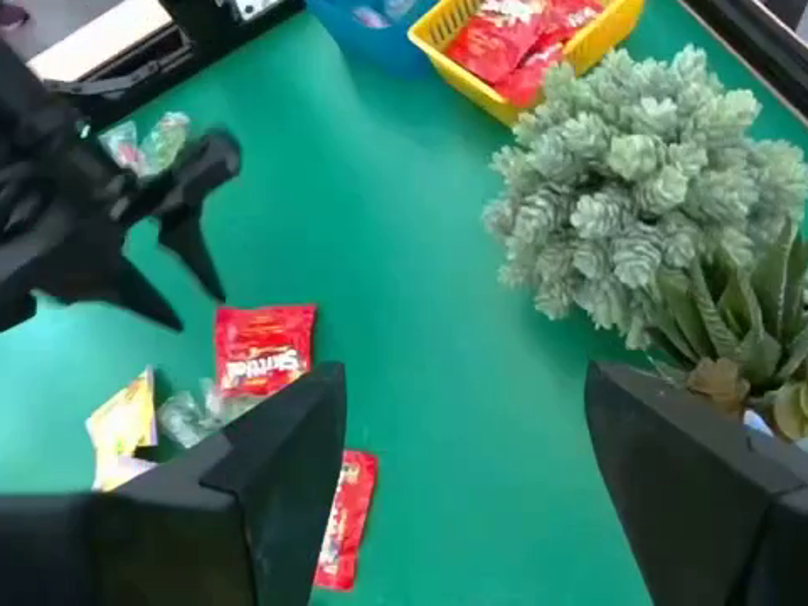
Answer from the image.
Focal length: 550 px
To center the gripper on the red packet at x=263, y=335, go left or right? My answer: left.
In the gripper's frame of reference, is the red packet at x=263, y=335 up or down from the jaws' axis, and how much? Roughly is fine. You'd move 0.11 m down.
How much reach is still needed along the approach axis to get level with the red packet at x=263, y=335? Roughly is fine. Approximately 0.28 m.
